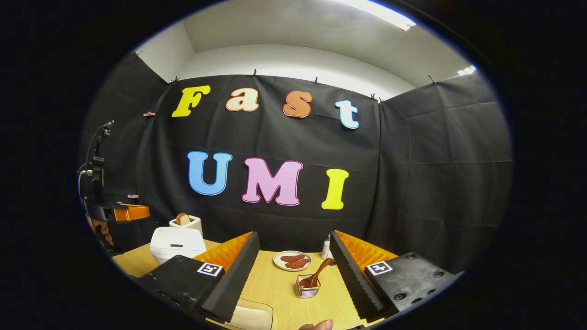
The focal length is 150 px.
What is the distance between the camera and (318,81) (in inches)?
43.15

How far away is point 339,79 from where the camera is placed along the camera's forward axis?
1.145m

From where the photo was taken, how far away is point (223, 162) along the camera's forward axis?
2.754 ft

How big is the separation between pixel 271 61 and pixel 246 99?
0.589 m

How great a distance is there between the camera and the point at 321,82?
1100 mm

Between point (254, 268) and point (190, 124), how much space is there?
1.040m

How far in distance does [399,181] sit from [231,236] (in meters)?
1.219

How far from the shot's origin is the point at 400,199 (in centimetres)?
77.6

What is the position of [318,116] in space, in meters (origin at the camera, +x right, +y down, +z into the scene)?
(0.175, -0.424, 0.982)

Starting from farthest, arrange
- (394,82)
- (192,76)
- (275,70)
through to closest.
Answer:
(394,82) > (275,70) > (192,76)

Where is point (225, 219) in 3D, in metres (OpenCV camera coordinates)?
(-0.441, 0.371, 0.818)

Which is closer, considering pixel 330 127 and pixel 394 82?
pixel 330 127

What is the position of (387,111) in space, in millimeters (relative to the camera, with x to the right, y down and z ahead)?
(840, -581, 1032)

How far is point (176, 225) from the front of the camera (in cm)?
53.2

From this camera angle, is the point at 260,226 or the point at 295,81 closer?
the point at 260,226

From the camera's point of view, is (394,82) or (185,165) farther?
(394,82)

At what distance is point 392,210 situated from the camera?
80.5cm

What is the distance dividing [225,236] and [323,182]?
30.69 inches

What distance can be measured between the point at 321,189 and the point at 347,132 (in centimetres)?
51.8

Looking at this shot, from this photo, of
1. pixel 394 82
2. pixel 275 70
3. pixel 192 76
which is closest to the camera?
pixel 192 76

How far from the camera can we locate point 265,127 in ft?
2.951

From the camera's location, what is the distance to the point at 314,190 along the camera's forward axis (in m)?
0.908

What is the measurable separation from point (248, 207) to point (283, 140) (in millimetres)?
519
